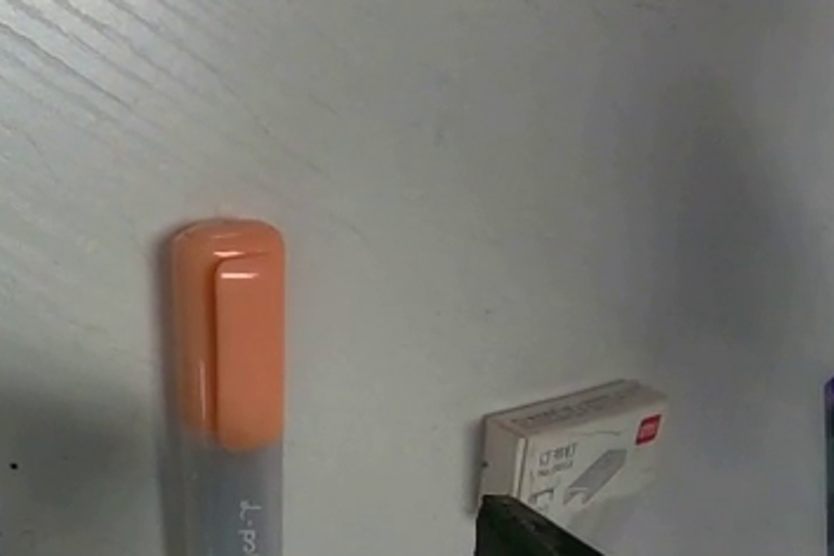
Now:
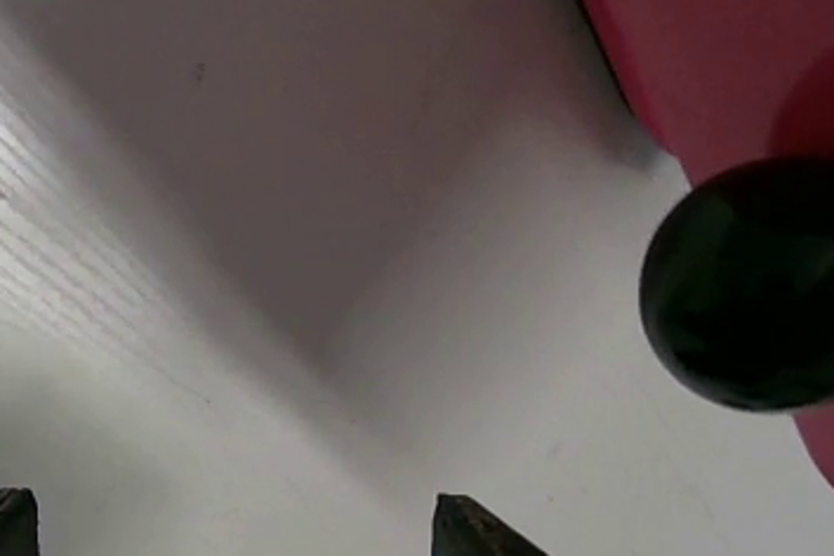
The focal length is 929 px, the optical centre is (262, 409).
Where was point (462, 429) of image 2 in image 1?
[777, 32]
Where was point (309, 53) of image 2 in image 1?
out of view
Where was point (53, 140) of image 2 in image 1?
out of view
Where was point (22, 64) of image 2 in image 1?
out of view
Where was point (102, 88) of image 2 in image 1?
out of view
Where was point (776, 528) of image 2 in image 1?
out of view
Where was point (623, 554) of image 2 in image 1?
out of view
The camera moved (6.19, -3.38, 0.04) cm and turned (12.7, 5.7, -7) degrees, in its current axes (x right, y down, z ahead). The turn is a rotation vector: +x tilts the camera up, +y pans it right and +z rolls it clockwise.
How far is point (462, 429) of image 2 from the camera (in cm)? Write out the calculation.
In image 1: (777, 32)
Lens distortion: small
Without the rotation = (777, 32) rotated by (-12.7, -5.7, 7) degrees = (664, 319)
Parallax in x = 664 - 462 = 202 px
Pixels from centre = 664 - 262 = 402 px
Depth = (focal length * move right - pixels from centre * move ahead) / parallax = (929 * 6.19 - 402 * 0.04) / 202 = (5750.51 - 16.08) / 202 = 5734.43 / 202 = 28.4 cm
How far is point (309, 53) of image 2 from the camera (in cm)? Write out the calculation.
In image 1: out of view, so can't triangulate
Estimated depth: about 22.0 cm
